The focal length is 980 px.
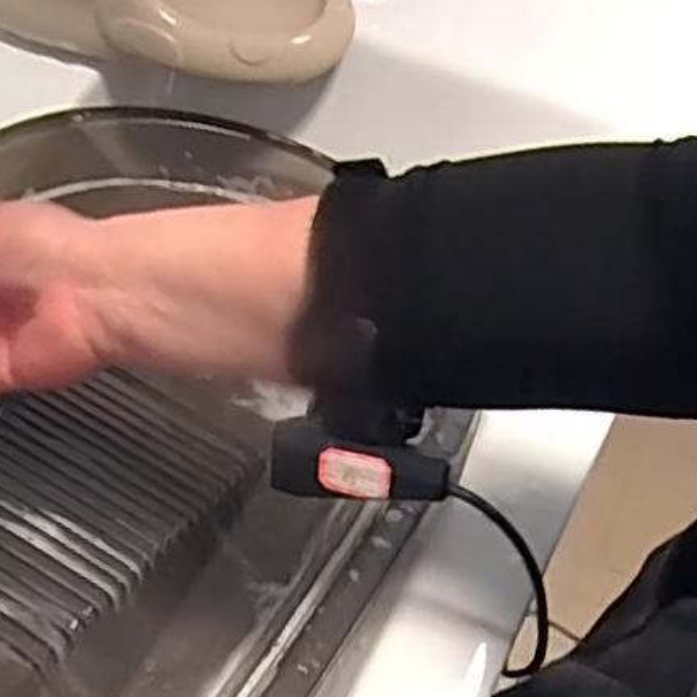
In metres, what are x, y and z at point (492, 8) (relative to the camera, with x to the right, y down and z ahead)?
(0.112, -0.264, 0.786)

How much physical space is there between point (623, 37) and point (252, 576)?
19.42 inches

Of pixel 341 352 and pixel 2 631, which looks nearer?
pixel 341 352

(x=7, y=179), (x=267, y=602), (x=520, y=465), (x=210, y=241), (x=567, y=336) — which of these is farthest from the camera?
(x=7, y=179)

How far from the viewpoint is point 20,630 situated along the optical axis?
394 millimetres

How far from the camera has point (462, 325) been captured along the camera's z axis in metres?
0.331

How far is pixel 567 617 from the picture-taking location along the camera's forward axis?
1.378 m

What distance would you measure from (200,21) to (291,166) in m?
0.107

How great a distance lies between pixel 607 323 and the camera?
1.046 ft

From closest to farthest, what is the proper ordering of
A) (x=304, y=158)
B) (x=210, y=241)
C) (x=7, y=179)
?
1. (x=210, y=241)
2. (x=7, y=179)
3. (x=304, y=158)

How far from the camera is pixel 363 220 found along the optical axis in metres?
0.347

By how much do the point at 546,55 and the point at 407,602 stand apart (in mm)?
507

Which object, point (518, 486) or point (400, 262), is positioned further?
point (518, 486)

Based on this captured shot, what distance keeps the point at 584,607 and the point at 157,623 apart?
97.9cm

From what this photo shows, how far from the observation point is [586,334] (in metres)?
0.320

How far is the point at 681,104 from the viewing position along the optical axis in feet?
2.545

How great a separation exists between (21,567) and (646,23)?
582 millimetres

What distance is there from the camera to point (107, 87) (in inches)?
24.95

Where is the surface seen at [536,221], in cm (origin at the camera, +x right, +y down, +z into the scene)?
(6.3, -4.2, 33.7)

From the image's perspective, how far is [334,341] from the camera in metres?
0.336

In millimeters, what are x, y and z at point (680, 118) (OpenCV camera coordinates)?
(256, -177, 785)

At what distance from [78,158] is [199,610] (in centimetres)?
29.0

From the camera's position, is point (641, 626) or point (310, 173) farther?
point (310, 173)
